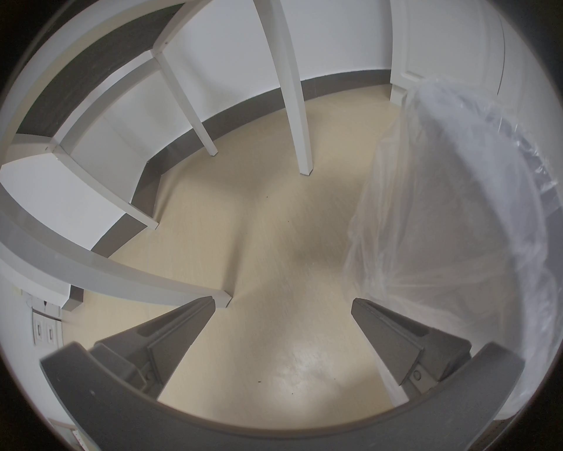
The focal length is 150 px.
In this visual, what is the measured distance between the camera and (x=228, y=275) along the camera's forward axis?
0.935 ft

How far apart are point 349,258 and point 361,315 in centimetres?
18.4

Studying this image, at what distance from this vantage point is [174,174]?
52.9 centimetres

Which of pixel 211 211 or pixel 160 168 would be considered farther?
pixel 160 168

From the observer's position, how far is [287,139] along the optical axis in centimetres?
43.8

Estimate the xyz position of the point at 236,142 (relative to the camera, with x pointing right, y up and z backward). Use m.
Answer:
(-0.165, 0.311, -0.505)

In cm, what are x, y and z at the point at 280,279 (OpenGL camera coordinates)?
(0.0, -9.4, -25.9)

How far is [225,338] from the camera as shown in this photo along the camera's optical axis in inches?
9.05

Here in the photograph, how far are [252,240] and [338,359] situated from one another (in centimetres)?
26.6

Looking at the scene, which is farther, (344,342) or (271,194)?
(271,194)

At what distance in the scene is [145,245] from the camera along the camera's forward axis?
39.4 centimetres

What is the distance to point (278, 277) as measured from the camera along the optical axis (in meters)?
0.262

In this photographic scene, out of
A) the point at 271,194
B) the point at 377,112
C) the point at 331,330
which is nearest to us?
the point at 331,330

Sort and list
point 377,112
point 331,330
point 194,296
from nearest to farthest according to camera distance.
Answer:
point 194,296 → point 331,330 → point 377,112

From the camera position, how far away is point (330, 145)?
0.384 meters

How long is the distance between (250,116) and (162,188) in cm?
47.2

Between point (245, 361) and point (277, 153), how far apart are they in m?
0.497

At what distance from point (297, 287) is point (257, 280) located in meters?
0.076

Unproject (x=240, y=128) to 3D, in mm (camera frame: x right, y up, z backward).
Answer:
(-169, 412, -555)

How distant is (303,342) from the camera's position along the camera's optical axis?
203mm

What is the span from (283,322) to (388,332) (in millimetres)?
209

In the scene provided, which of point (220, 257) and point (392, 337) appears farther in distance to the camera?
point (220, 257)

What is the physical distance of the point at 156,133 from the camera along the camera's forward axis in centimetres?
42.8
